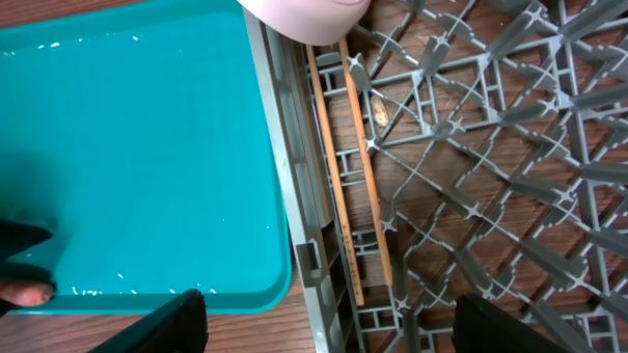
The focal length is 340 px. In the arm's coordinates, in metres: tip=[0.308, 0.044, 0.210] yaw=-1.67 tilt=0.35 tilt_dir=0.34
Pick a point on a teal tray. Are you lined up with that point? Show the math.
Teal tray: at (139, 172)
Going straight down, the gripper lands at: (367, 197)
Offset right in the image ~ -0.235 m
Offset up in the image ~ 0.019 m
Image right, in the arm's axes = (cos(yaw), sin(yaw)) = (cos(-1.67), sin(-1.67)) = (-0.099, -0.995)
Image up, in the arm's axes = (-sin(yaw), cos(yaw)) = (0.995, -0.099)
Move = offset right * image right + offset up * image up = -0.235 * (-0.099, -0.995) + 0.019 * (0.995, -0.099) = (0.042, 0.232) m
Target = tip + move = (0.308, 0.044) + (0.042, 0.232) = (0.350, 0.276) m
Length of the move = sqrt(0.042**2 + 0.232**2) = 0.236 m
Lined up (within 0.02 m)? 0.236 >= 0.02, so no
